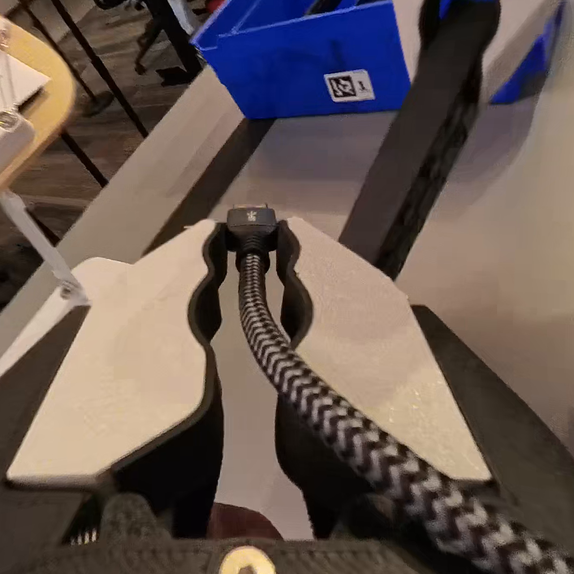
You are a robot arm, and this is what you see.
What's the distance to point <130, 219> from the camera position in mm? Just the number.
464
Which one is closer to the lens, point <126, 471> or point <229, 404>, in this image?
point <126, 471>
Point <44, 298> further away than point <546, 552>? Yes or no?
Yes.
Please tell me the depth of point <306, 40> as seen from the camera. I need it in mm. Just the number.
373
Distance from point <487, 512> to point <306, 40> in mm? Just the number.
390
